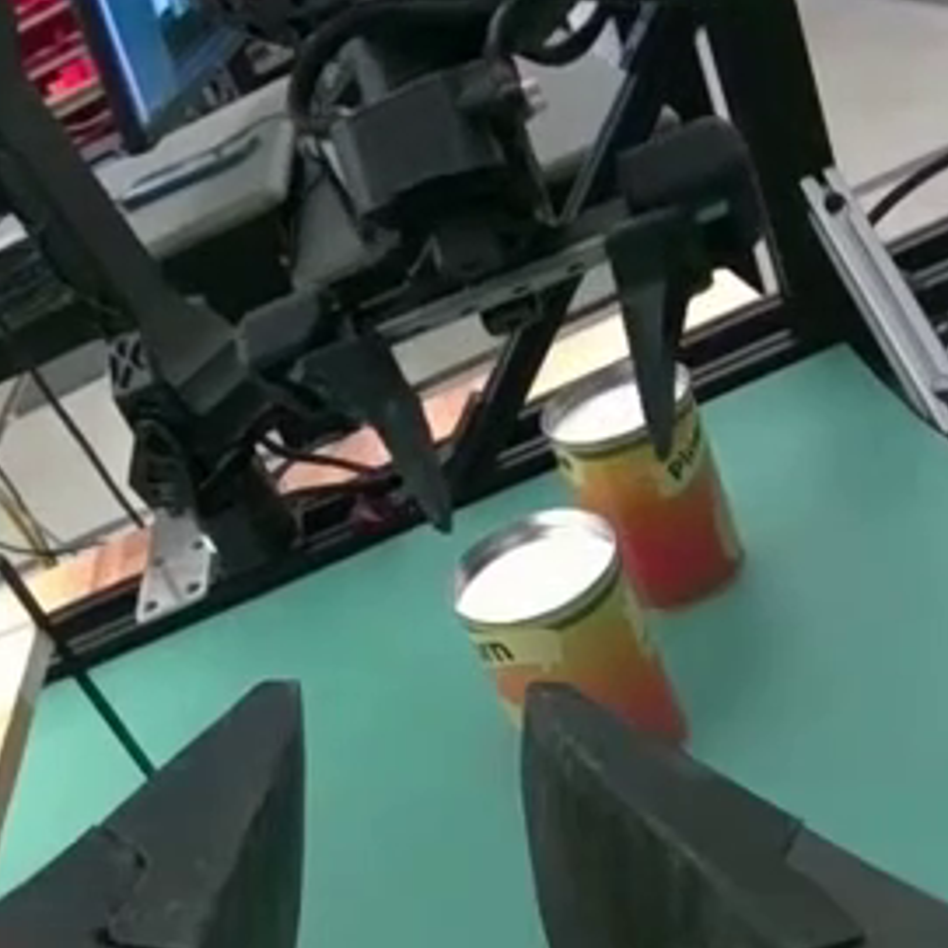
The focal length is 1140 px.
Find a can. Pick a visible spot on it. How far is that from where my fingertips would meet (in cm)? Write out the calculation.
Where the fingertips would meet: at (416, 730), depth ~ 11.0 cm
Can: at (547, 603), depth ~ 41.5 cm
Ahead = object depth - fingertip depth = 41.5 - 11.0 = 30.5 cm
Right of the fingertips ~ 7.6 cm
Down from the fingertips ~ 0.7 cm
Distance = sqrt(ahead**2 + right**2 + down**2) = sqrt(30.5**2 + 7.6**2 + 0.7**2) = 31.4 cm
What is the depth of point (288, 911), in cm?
8.9
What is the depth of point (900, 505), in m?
0.516
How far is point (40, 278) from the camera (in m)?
1.071
